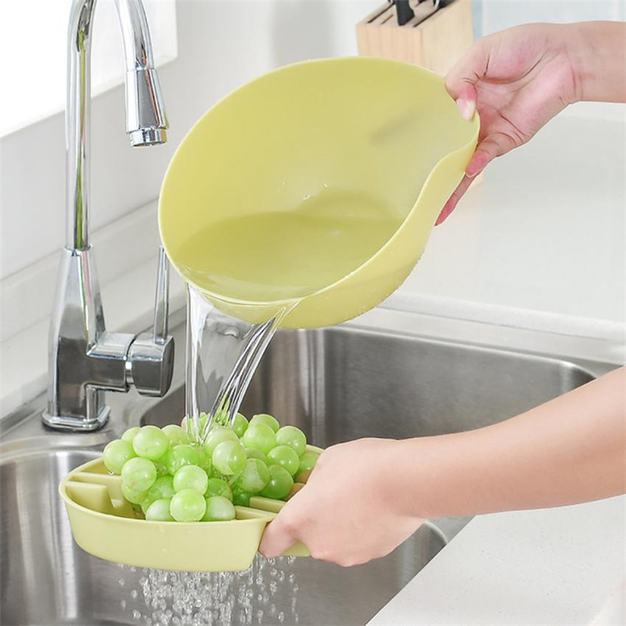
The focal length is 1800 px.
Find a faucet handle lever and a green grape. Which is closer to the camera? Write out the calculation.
Faucet handle lever: at (154, 343), depth ≈ 136.5 cm
Green grape: at (151, 443), depth ≈ 117.1 cm
Compare the depths: 117.1 < 136.5
Closer to the camera: green grape
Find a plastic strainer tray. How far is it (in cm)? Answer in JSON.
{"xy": [162, 539], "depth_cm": 111.8}
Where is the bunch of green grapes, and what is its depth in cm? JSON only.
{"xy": [209, 468], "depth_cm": 118.2}
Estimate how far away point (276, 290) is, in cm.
122.6
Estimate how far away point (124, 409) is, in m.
1.419
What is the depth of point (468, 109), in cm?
121.5
